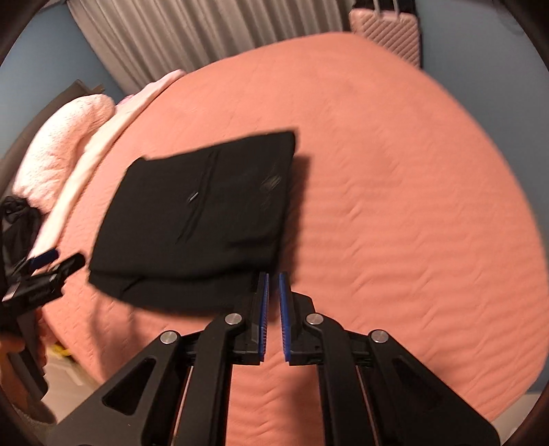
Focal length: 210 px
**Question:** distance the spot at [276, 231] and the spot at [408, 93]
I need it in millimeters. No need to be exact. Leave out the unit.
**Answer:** 345

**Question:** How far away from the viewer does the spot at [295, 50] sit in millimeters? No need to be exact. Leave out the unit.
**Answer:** 540

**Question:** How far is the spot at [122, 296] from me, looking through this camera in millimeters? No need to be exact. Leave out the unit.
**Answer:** 200

